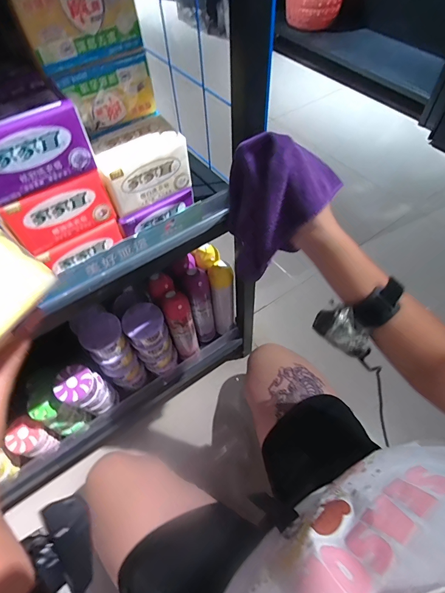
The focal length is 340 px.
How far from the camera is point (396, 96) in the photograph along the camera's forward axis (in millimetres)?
1689

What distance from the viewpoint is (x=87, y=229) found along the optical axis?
38.5 centimetres

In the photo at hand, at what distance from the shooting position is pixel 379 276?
1.236ft

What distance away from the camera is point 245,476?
0.783 meters

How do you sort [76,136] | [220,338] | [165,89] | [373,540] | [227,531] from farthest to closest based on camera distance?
[220,338] → [165,89] → [227,531] → [76,136] → [373,540]

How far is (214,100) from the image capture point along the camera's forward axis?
50.1 cm

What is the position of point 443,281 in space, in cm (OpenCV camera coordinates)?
(105.8, -7.4, 162.8)

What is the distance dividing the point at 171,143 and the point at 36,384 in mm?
566

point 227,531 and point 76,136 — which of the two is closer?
point 76,136

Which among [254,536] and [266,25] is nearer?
[266,25]

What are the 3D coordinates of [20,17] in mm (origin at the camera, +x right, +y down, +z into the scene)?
(-173, -239, 291)

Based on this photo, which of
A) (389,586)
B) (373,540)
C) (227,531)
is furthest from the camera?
(227,531)

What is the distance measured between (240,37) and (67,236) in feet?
0.897

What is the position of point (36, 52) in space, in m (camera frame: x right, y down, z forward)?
(-0.171, -0.224, 0.313)

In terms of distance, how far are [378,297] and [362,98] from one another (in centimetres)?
195.5

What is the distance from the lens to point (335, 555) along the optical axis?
0.230 metres

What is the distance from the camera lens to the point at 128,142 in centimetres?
37.6

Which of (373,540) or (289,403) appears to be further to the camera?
(289,403)

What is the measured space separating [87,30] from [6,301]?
0.300 meters

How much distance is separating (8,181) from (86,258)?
121mm

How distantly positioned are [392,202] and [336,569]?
133.6cm

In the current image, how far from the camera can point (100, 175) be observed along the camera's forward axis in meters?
0.354

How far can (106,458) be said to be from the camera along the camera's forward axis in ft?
2.068
